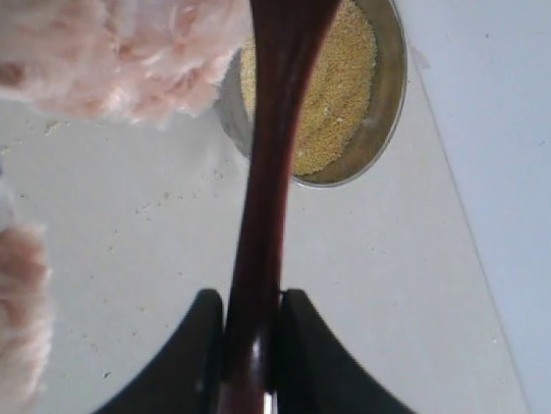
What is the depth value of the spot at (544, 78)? The spot at (544, 78) sits about 37.7cm away.
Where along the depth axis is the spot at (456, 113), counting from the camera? Looks like 45.0cm.
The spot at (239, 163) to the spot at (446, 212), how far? Roughly 25.4cm.
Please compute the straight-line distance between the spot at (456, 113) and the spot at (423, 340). I get 21.9cm.
